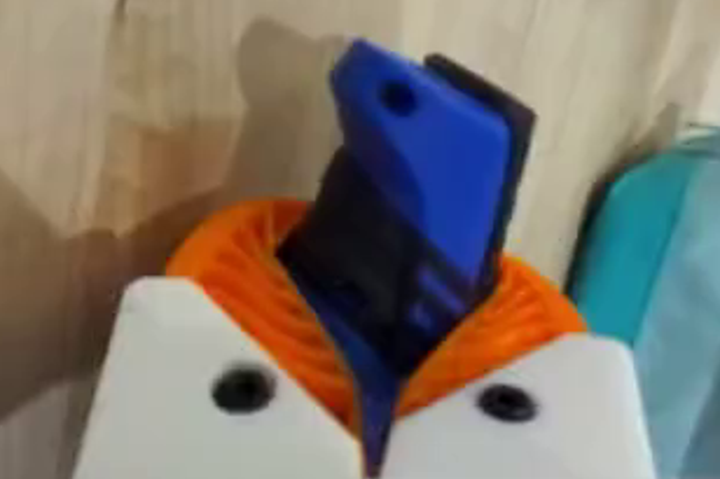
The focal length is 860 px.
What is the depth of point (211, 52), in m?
0.183
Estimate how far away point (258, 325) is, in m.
0.160
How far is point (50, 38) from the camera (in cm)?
15.8
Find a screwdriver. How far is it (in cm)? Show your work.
Location: (410, 197)
Endpoints: (293, 231), (492, 293)
Span in pixels = sqrt((492 - 293)^2 + (293 - 231)^2) = 208 px
Real span ≈ 4.3 cm
Depth = focal length * real span / span in pixels = 860 * 4.3 / 208 = 17.8 cm
